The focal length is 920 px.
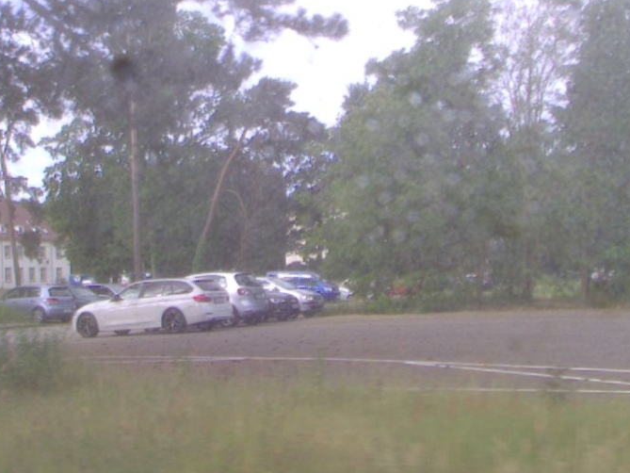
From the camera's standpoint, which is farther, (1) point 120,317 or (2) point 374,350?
(1) point 120,317

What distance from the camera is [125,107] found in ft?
53.6

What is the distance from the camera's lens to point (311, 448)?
566 centimetres

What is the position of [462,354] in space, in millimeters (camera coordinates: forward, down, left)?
(13425, 1644, -2097)

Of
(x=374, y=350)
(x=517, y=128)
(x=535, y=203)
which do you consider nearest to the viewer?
(x=374, y=350)

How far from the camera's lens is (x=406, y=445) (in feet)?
18.8

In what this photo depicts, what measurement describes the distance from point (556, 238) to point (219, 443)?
2777 centimetres

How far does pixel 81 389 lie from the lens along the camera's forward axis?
26.9ft

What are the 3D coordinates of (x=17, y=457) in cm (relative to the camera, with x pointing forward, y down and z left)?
(581, 138, 195)

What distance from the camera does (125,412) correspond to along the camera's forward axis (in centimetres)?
670

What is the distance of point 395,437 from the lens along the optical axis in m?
5.94

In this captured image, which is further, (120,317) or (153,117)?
(120,317)

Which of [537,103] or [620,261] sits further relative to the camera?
[537,103]

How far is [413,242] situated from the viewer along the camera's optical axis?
28.1 meters

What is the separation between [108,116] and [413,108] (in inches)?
607

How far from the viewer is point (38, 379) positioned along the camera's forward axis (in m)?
9.14

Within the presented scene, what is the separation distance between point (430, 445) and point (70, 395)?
367 cm

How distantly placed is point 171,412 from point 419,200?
68.2 ft

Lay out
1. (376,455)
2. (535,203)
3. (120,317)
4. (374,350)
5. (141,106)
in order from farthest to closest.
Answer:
(535,203), (120,317), (141,106), (374,350), (376,455)

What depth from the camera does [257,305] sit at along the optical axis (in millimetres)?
26186

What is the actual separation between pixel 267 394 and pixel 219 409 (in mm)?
701

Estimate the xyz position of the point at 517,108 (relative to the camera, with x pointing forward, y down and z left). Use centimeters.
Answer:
(2843, -360, -592)

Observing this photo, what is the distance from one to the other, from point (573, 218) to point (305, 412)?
2181 centimetres
